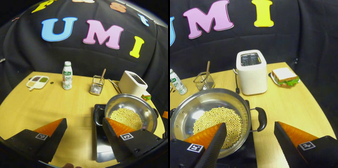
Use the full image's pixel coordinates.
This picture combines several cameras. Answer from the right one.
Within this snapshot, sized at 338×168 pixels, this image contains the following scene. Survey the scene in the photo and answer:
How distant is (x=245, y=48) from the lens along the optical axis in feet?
2.390

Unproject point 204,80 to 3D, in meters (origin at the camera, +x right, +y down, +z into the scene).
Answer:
(-0.260, -0.021, 0.454)

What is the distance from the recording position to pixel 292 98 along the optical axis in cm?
40.6

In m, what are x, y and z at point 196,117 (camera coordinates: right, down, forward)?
(-0.222, 0.151, 0.301)

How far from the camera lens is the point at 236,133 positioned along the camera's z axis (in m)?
0.255

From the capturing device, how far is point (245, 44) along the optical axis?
0.704 metres

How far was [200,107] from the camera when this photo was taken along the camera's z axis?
1.073ft

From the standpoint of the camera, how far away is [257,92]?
1.459 feet

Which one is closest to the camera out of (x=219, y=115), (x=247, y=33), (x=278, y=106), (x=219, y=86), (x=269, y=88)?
(x=219, y=115)

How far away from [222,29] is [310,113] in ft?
2.618

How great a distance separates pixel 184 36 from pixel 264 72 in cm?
71.0

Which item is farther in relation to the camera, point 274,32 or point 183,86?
point 274,32

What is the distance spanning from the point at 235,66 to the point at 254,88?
47.2 cm

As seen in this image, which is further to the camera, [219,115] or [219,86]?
[219,86]

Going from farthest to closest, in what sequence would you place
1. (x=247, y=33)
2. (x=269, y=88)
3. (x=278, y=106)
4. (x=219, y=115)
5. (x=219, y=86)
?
1. (x=247, y=33)
2. (x=219, y=86)
3. (x=269, y=88)
4. (x=278, y=106)
5. (x=219, y=115)

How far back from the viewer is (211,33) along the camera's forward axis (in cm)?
58.1

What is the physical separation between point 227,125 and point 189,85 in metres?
0.531

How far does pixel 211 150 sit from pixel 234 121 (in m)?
0.229

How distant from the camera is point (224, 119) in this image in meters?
0.297

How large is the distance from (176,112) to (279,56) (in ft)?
2.902

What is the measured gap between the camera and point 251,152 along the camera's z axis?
0.211 metres

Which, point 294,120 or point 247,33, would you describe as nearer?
point 294,120

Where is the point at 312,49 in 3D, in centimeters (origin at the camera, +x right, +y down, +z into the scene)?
(52.8, -34.1, 68.2)
